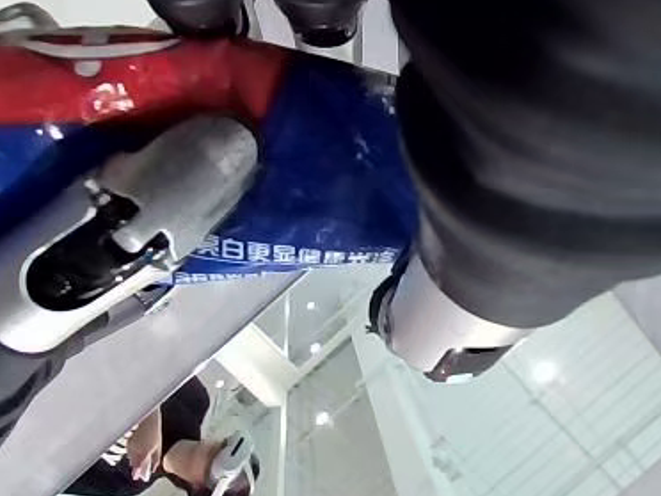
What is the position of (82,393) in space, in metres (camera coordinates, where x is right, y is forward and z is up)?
(-0.315, 0.736, -0.187)

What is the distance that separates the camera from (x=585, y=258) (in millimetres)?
68

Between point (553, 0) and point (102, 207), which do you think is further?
point (102, 207)

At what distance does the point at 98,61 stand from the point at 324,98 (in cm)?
4.2

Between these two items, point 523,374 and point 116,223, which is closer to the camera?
point 116,223

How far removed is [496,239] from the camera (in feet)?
0.229

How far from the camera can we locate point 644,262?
2.67 inches

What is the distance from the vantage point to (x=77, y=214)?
0.313 ft

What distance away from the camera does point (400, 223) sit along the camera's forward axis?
11.8 centimetres

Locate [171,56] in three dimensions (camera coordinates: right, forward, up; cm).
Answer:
(-2.8, 10.0, 3.5)

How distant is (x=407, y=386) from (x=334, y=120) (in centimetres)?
66.1

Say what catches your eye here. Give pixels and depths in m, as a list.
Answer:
- tube (79, 148): 0.097 m

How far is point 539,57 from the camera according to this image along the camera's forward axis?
0.052 metres

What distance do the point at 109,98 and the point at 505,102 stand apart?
6.9 cm

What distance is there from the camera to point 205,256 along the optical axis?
0.116 meters

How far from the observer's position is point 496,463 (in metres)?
0.737

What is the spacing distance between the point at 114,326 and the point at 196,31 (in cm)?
6.8

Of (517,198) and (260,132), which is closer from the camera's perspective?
(517,198)
